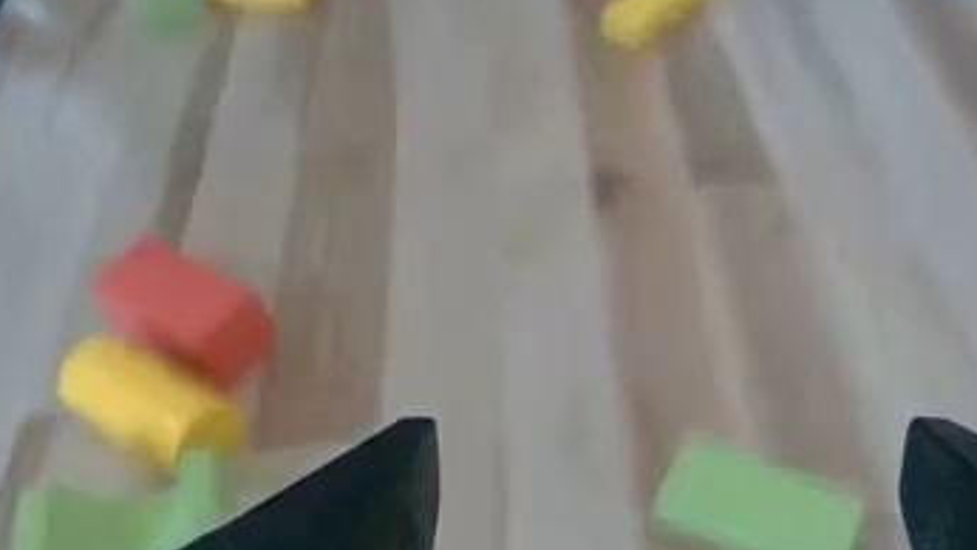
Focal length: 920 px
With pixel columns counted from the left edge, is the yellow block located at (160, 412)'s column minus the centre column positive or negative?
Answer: Negative
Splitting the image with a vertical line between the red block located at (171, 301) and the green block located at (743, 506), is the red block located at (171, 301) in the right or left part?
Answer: Left
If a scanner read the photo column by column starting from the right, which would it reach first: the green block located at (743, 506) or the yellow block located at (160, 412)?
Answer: The green block
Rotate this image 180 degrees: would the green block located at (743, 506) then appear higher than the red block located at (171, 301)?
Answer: Yes
